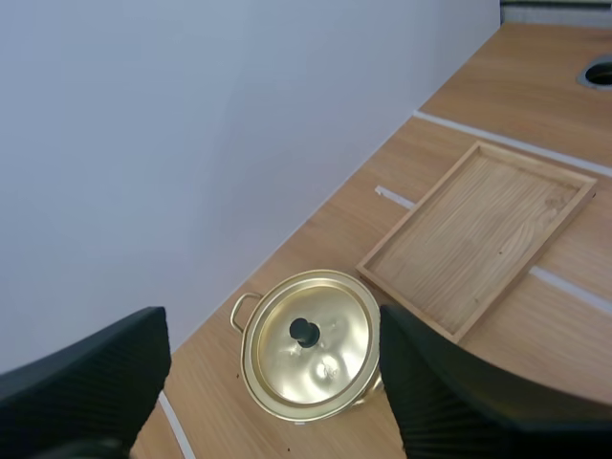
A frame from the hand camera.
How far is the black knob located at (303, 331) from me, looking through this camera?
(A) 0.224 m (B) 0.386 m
B
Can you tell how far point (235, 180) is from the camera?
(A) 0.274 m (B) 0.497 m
B
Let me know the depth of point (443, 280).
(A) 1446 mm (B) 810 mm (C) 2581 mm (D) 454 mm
D
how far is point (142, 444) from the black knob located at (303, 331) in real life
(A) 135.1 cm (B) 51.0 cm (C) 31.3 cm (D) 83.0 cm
C
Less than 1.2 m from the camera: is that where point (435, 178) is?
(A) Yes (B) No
A
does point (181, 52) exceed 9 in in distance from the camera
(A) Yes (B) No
A
